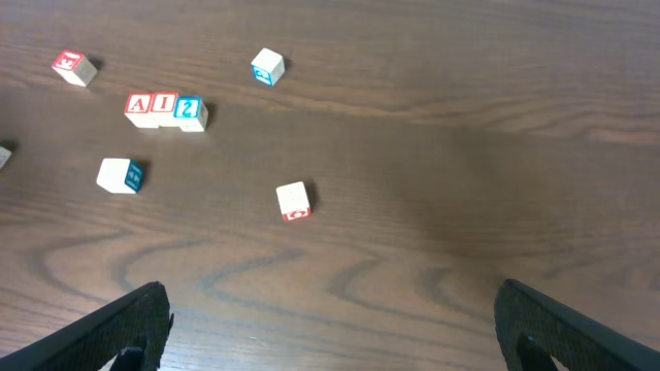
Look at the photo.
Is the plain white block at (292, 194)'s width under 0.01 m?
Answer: No.
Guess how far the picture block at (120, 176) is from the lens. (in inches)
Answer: 14.4 in.
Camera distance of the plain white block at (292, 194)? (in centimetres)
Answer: 35.8 cm.
